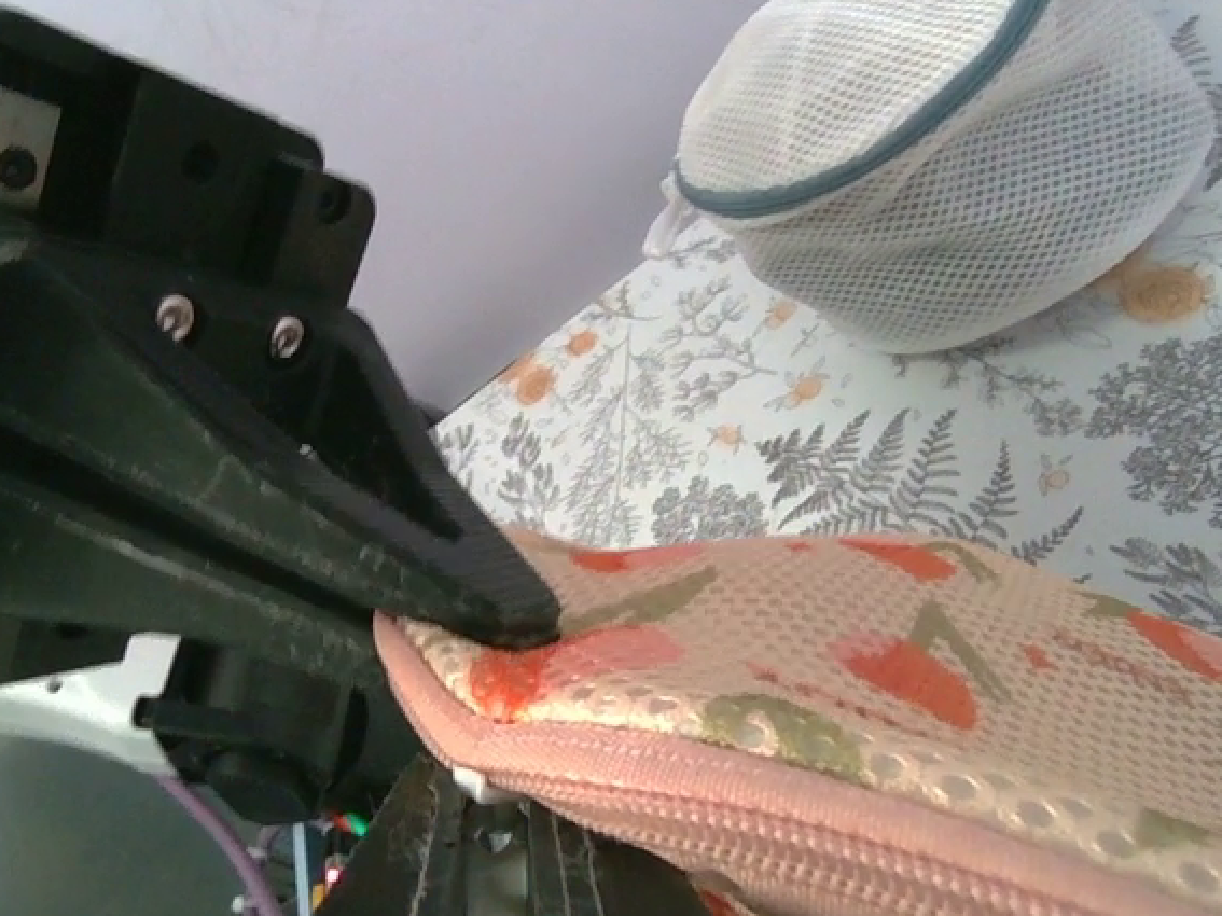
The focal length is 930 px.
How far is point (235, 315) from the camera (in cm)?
13.6
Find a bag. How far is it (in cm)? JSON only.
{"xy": [949, 126], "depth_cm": 31.9}
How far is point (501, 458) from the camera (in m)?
0.57
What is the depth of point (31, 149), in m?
0.13
